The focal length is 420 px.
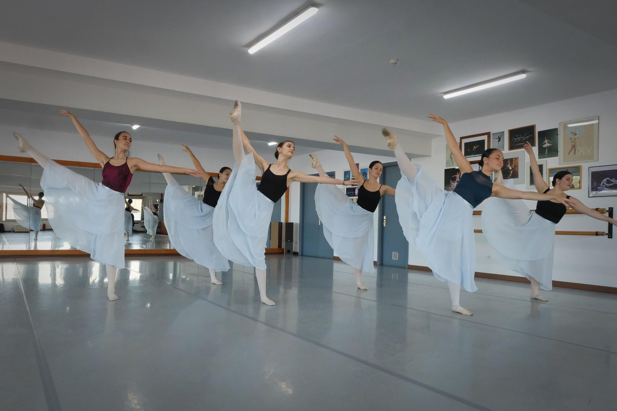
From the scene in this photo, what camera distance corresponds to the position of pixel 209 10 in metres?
3.90

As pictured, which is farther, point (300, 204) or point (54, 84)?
point (300, 204)

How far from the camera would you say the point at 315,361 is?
2.47m

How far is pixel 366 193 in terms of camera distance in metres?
5.59

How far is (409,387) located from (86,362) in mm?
1766

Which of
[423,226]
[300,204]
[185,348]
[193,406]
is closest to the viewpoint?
[193,406]

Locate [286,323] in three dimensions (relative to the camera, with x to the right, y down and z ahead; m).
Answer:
(-0.18, 0.95, 3.40)

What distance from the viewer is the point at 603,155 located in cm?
597

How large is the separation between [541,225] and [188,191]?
323 inches

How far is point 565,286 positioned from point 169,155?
349 inches

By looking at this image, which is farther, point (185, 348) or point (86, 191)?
point (86, 191)

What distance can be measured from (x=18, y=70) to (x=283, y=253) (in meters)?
8.02

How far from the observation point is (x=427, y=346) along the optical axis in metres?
2.85

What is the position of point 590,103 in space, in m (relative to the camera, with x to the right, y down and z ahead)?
(4.10, -1.48, 6.11)

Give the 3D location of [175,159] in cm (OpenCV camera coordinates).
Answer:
(-337, -117, 1063)

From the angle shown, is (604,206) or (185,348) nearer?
(185,348)

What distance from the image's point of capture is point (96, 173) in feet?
32.2

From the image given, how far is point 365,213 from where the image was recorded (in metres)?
5.62

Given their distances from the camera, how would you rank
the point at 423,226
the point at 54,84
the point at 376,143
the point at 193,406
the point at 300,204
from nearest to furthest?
1. the point at 193,406
2. the point at 423,226
3. the point at 54,84
4. the point at 376,143
5. the point at 300,204

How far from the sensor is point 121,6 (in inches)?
152

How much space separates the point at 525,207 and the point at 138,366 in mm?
4836

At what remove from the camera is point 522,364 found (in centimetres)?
255

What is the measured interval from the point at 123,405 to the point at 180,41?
3.88 meters
